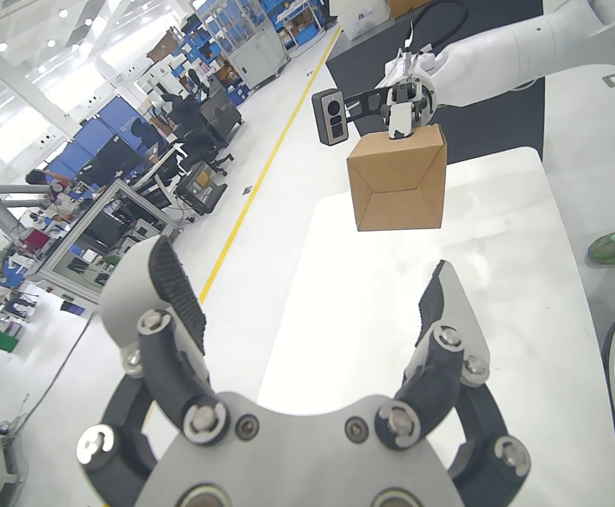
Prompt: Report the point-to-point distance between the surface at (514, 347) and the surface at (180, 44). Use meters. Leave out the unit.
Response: 8.73

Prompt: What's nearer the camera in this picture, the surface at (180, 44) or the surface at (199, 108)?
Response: surface at (199, 108)

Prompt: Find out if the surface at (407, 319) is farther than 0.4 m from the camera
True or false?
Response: true

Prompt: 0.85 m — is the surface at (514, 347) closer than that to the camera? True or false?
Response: true

